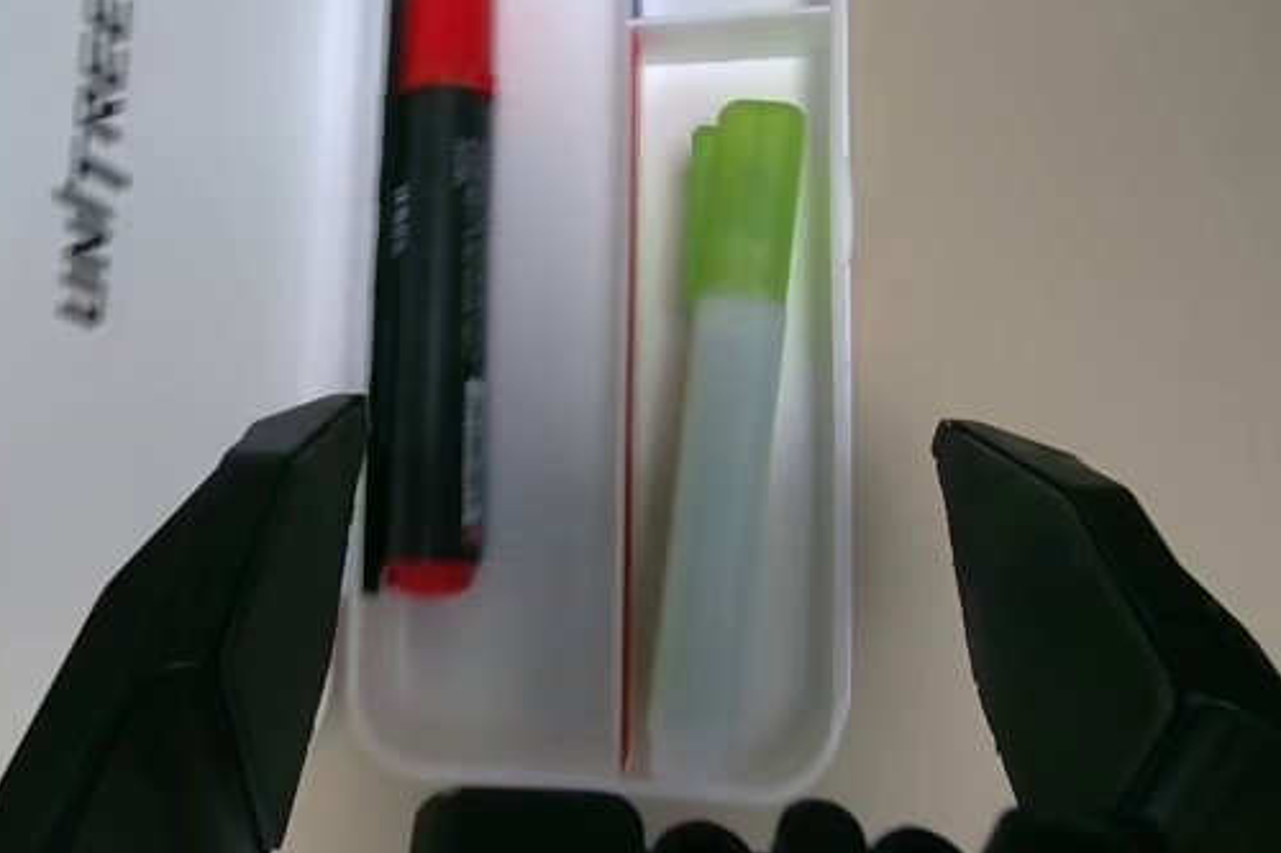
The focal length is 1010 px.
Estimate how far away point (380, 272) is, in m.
0.184
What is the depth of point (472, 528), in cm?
17.8
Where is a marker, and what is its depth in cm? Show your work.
Position in the image: (439, 203)
Edges: (395, 265), (484, 267)
Span in pixels = sqrt((484 - 395)**2 + (267 - 265)**2) = 89 px
True span ~ 1.6 cm
Depth = focal length * true span / span in pixels = 1010 * 1.6 / 89 = 18.2 cm
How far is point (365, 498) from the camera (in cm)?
18.2
